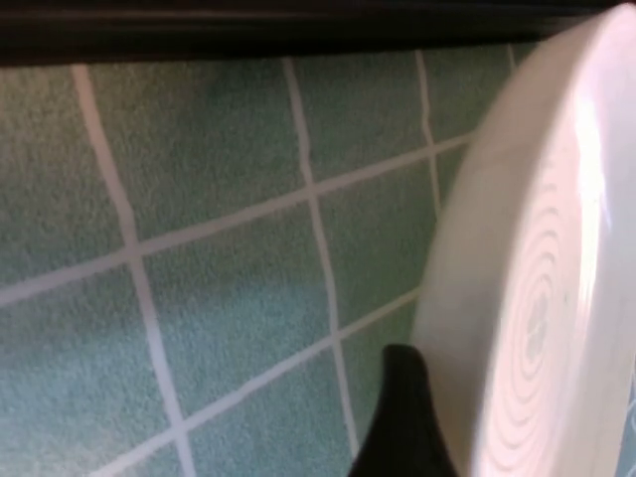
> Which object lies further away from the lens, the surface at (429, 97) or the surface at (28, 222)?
the surface at (429, 97)
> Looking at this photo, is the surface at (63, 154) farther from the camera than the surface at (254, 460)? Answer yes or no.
no
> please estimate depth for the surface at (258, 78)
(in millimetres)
roughly 141 mm
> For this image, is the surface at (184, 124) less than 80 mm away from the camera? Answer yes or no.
no
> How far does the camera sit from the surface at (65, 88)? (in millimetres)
roughly 110 mm
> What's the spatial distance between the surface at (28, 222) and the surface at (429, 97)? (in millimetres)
roughly 125 mm
